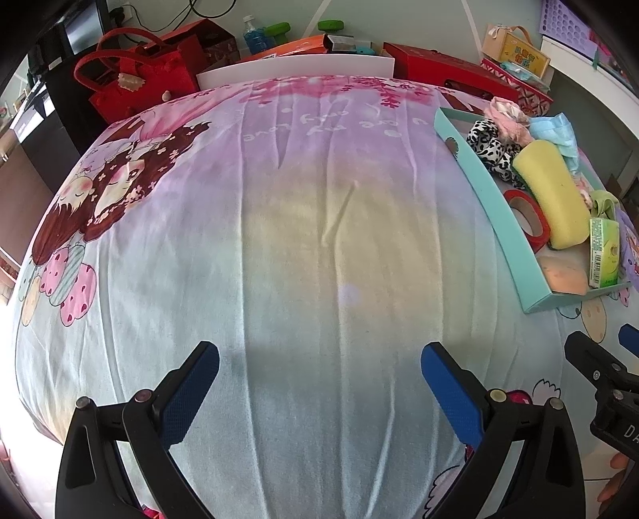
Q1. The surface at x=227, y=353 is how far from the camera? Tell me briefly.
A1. The surface at x=227, y=353 has a depth from the camera of 12.0 cm.

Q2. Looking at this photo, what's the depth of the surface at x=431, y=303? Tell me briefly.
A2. The depth of the surface at x=431, y=303 is 13.0 cm.

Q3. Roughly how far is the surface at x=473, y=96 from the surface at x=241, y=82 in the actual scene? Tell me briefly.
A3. A string stretched from the surface at x=473, y=96 to the surface at x=241, y=82 would measure 45.6 cm.

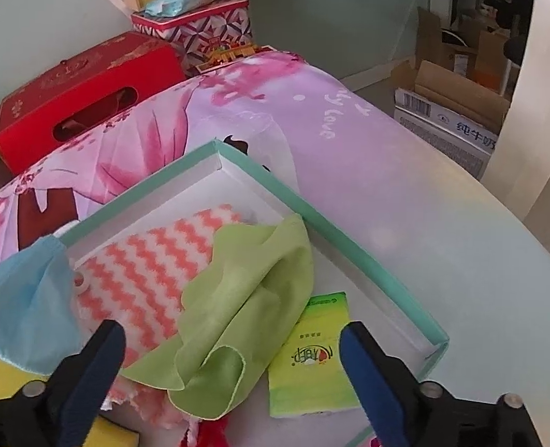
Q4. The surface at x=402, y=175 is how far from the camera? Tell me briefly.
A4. The surface at x=402, y=175 has a depth from the camera of 26.7 cm.

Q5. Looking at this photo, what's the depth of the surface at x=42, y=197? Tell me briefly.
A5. The depth of the surface at x=42, y=197 is 29.1 cm.

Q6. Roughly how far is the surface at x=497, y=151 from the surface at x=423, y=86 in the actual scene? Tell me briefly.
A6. A string stretched from the surface at x=497, y=151 to the surface at x=423, y=86 would measure 27.8 cm.

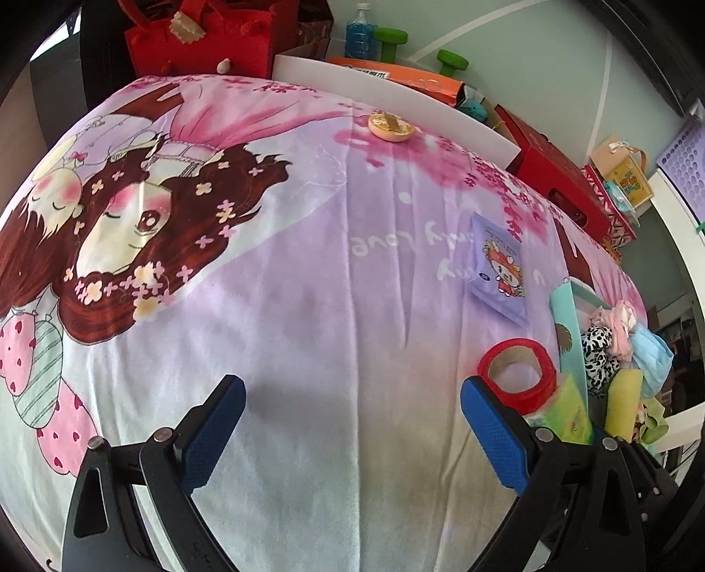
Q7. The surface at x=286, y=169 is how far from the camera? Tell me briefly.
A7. The surface at x=286, y=169 has a depth from the camera of 19.4 cm.

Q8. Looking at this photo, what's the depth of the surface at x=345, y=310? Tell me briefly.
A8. The depth of the surface at x=345, y=310 is 15.5 cm.

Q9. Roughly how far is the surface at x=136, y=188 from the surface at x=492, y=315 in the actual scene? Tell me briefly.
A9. A string stretched from the surface at x=136, y=188 to the surface at x=492, y=315 would measure 29.6 cm.

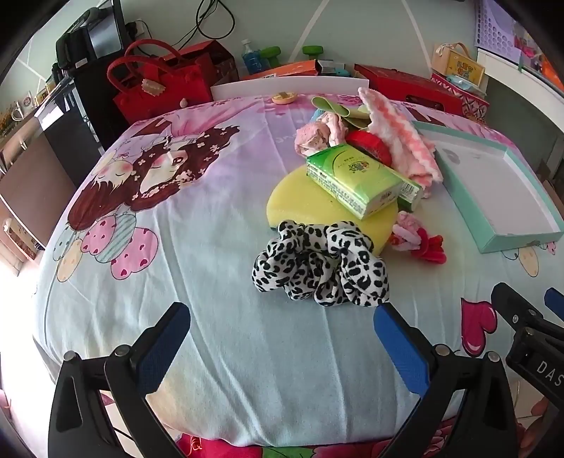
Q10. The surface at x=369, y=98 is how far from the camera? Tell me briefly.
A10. The surface at x=369, y=98 has a depth from the camera of 18.1 cm.

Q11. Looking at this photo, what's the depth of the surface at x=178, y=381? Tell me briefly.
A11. The depth of the surface at x=178, y=381 is 11.8 cm.

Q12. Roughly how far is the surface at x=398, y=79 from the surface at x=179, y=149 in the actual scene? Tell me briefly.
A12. A string stretched from the surface at x=398, y=79 to the surface at x=179, y=149 would measure 61.5 cm.

